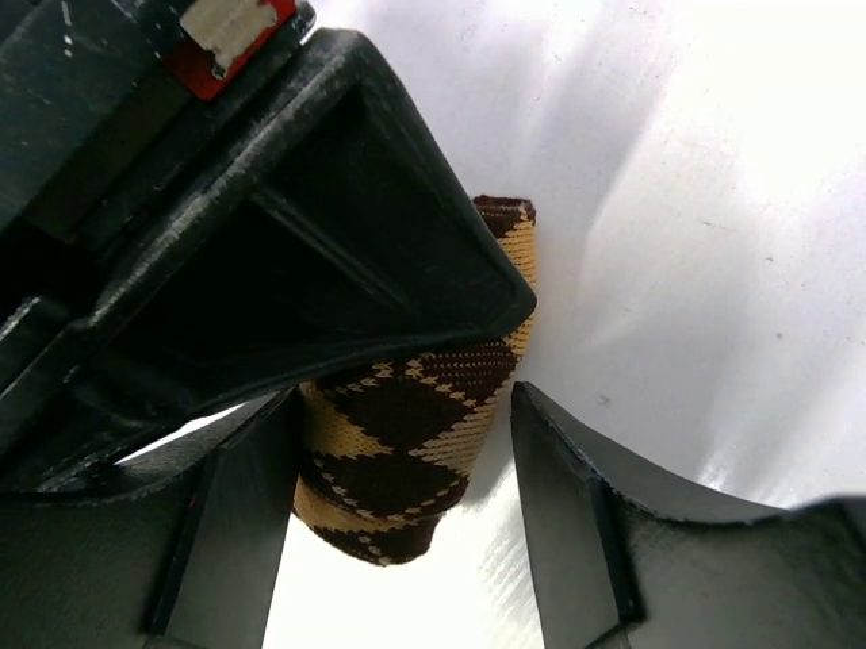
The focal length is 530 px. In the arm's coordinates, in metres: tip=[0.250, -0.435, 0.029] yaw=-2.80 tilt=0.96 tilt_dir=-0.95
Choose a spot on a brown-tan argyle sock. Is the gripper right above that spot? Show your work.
Brown-tan argyle sock: pixel (395, 429)
Where the gripper would land: (410, 390)
Offset right in the picture ≈ 0.008 m (measured parallel to the ground, though from here the point appears left of the landing spot)
Offset up in the picture ≈ -0.006 m
Picture right, in the arm's axes = (cos(yaw), sin(yaw)) = (cos(-2.80), sin(-2.80)) = (-0.942, -0.335)
Picture up, in the arm's axes = (-sin(yaw), cos(yaw)) = (0.335, -0.942)
Move = offset right × picture right + offset up × picture up = 0.008 × (-0.942, -0.335) + (-0.006) × (0.335, -0.942) = (-0.010, 0.003) m
Goal = tip + move = (0.250, -0.435) + (-0.010, 0.003) = (0.240, -0.432) m
Length of the move = √((-0.010)² + 0.003²) = 0.010 m
Lined up (within 0.02 m)? 0.010 < 0.02, so yes
